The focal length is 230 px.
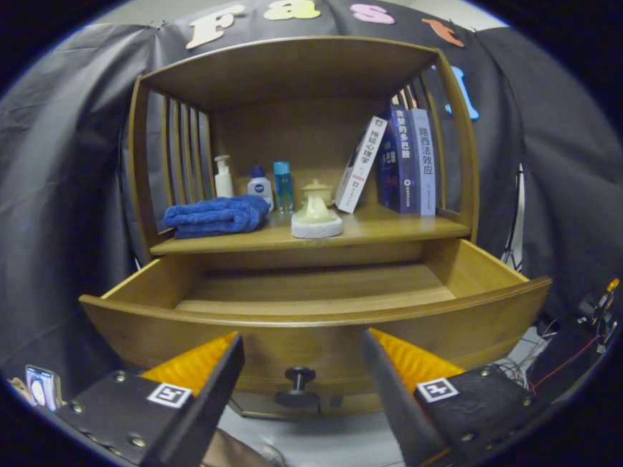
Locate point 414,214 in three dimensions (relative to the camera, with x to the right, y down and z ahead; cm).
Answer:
(20.7, -4.7, 44.0)

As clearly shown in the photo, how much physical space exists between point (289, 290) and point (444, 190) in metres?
0.357

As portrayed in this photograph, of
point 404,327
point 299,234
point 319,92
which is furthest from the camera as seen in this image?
point 319,92

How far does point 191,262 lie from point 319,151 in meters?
0.453

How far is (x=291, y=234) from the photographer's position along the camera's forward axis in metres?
0.341

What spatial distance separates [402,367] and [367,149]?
1.478 feet

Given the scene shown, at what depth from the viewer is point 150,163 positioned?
25.10 inches

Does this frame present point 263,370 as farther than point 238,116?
No

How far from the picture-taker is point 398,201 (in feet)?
1.480

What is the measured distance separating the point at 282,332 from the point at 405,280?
0.326 metres

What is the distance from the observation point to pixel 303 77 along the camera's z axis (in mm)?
417

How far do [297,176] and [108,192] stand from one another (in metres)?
0.618

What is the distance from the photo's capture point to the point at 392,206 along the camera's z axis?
1.603 ft

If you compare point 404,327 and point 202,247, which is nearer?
point 404,327

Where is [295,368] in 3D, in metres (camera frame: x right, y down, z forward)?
(-0.011, 0.115, 0.148)

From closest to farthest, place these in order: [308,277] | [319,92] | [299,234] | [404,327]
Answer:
[404,327] < [299,234] < [308,277] < [319,92]

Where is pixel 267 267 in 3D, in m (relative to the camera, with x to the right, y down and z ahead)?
(-0.095, 0.083, 0.493)

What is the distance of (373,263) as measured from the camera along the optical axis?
48.2 centimetres

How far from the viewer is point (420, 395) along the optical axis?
6.1 cm

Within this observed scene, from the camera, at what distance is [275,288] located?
416mm

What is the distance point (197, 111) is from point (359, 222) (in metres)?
0.519

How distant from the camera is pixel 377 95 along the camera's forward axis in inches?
20.79

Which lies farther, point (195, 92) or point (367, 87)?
point (367, 87)
